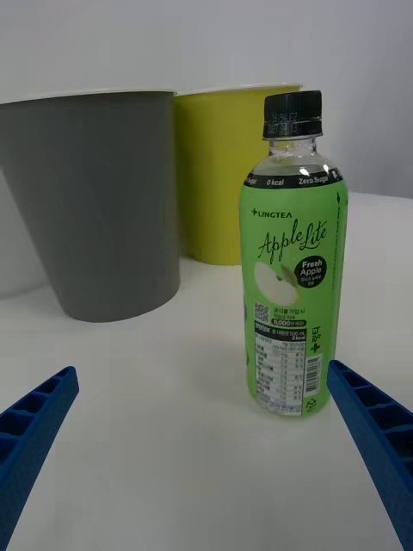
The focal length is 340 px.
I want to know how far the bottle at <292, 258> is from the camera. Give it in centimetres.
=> 18.3 cm
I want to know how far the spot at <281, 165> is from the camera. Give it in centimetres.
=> 17.7 cm
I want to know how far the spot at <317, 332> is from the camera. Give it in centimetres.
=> 20.5 cm
